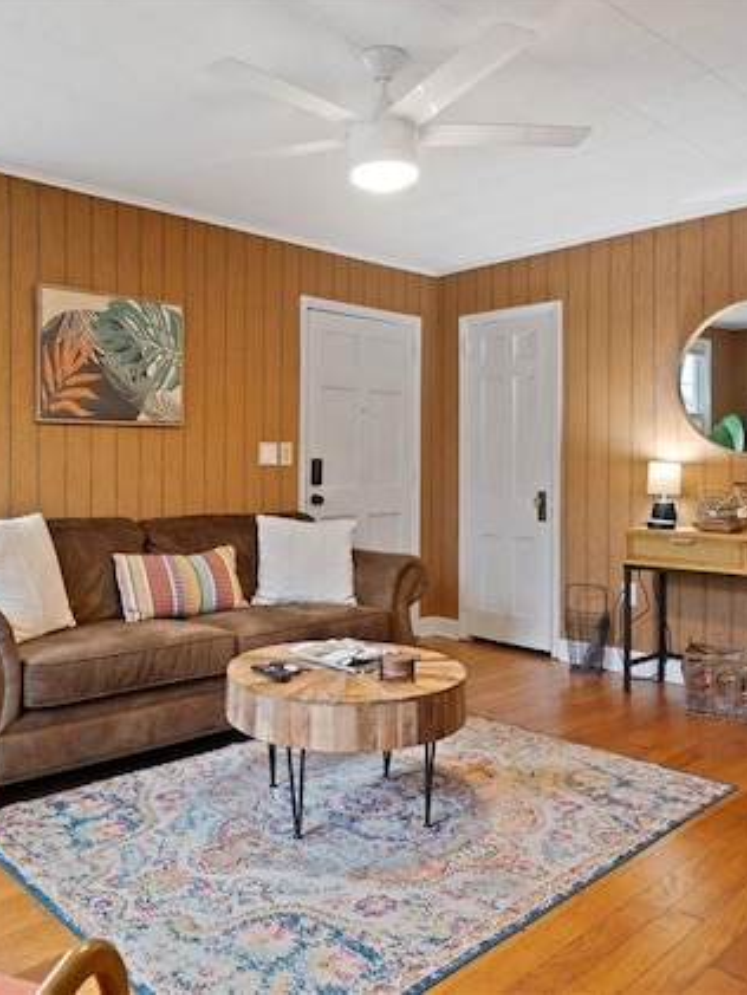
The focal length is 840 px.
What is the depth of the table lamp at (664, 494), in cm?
449.6
